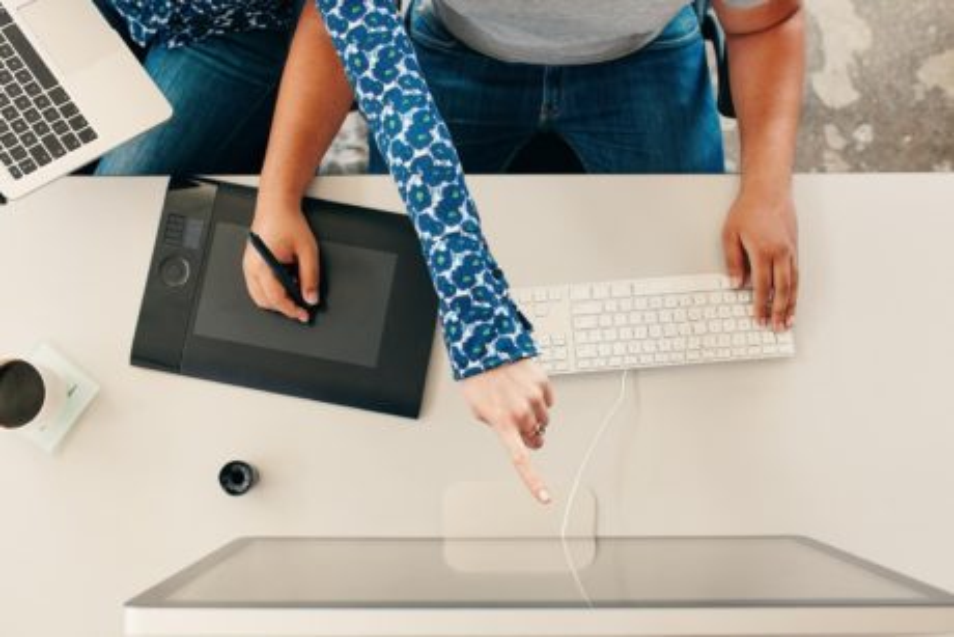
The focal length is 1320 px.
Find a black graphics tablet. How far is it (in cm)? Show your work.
Position in the image: (274, 345)
Edges: (150, 274), (432, 335)
Apparent size = sqrt((432 - 150)^2 + (335 - 274)^2) = 289 px
Real size ≈ 38.2 cm
Depth = focal length * real size / apparent size = 1320 * 38.2 / 289 = 174.5 cm
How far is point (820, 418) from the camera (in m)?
1.759
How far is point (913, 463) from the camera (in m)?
1.752
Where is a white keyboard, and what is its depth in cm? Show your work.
Position in the image: (646, 324)
Edges: (531, 322), (791, 333)
Apparent size = sqrt((791 - 531)^2 + (333 - 322)^2) = 260 px
Real size ≈ 34.5 cm
Depth = focal length * real size / apparent size = 1320 * 34.5 / 260 = 175.2 cm
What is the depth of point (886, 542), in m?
1.735
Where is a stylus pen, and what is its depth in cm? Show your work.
Position in the image: (283, 274)
Edges: (249, 231), (314, 318)
Apparent size = sqrt((314 - 249)^2 + (318 - 231)^2) = 109 px
Real size ≈ 14.0 cm
Depth = focal length * real size / apparent size = 1320 * 14.0 / 109 = 169.5 cm
